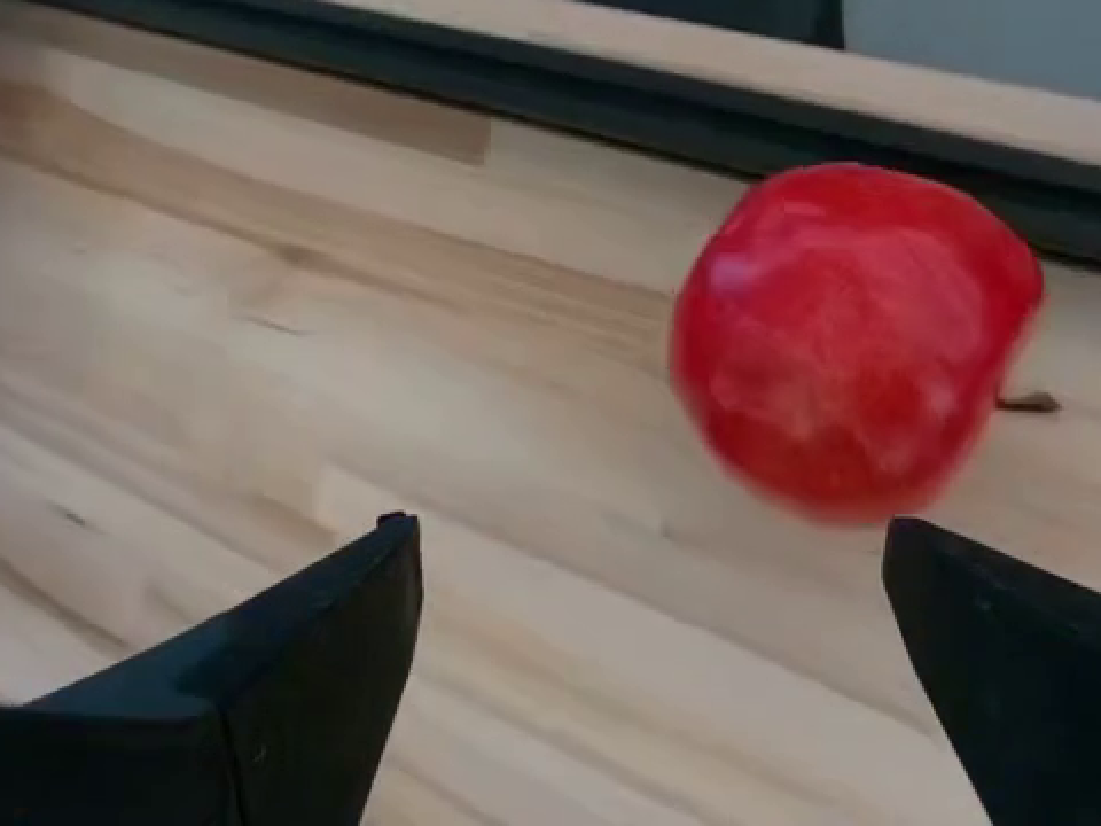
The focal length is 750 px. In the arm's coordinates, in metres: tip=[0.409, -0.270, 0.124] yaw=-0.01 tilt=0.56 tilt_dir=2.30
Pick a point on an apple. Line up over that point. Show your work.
Apple: pixel (854, 333)
Spot straight below the gripper: (787, 498)
Offset right in the picture ≈ 0.024 m
Offset up in the picture ≈ 0.035 m
Picture right, in the arm's axes = (cos(yaw), sin(yaw)) = (cos(-0.01), sin(-0.01)) = (1.000, -0.010)
Picture up, in the arm's axes = (-sin(yaw), cos(yaw)) = (0.010, 1.000)
Move = offset right × picture right + offset up × picture up = 0.024 × (1.000, -0.010) + 0.035 × (0.010, 1.000) = (0.024, 0.035) m
Goal = tip + move = (0.409, -0.270) + (0.024, 0.035) = (0.433, -0.235) m
Length of the move = √(0.024² + 0.035²) = 0.042 m
Lined up before moving (within 0.02 m)? 0.042 ≥ 0.02, so no
